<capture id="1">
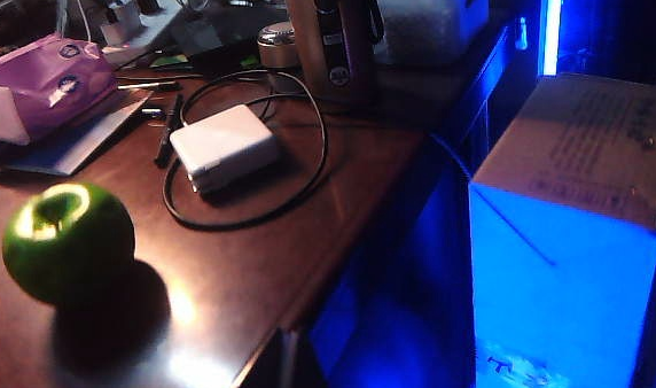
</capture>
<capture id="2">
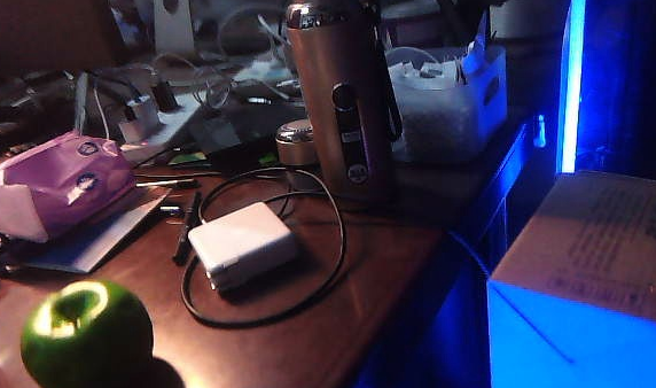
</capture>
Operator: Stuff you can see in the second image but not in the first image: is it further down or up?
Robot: Up.
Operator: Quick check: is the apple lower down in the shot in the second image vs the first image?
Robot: Yes.
